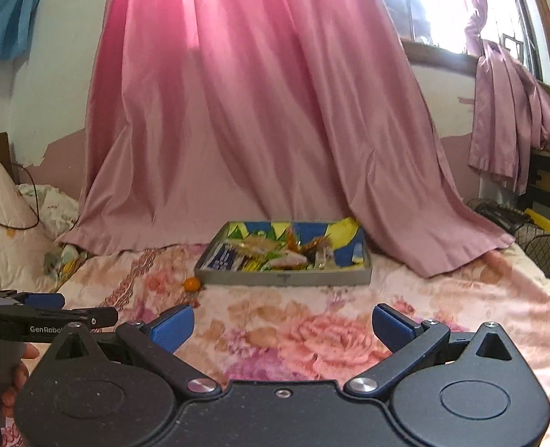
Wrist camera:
Q1. Let me know the depth of the surface at x=159, y=166. Report lengths in millimetres. Just the number.
A1. 754

Q2. Is the surface at x=259, y=305 nearer to the point the photo was taken from than the surface at x=405, y=181? Write 1 for yes and 0 for no.
A2. 1

Q3. Is the distance from the camera to the surface at x=149, y=288 greater than the distance to the surface at x=288, y=134? Write 1 for yes and 0 for no.
A3. 0

Q4. The surface at x=301, y=262 and the surface at x=131, y=230: which of them is farther from the lens?
A4. surface at x=131, y=230

Q5. Report the point-to-point distance between the surface at x=405, y=181 and the surface at x=159, y=166. Report lengths in millimetres. Just the number.
A5. 676

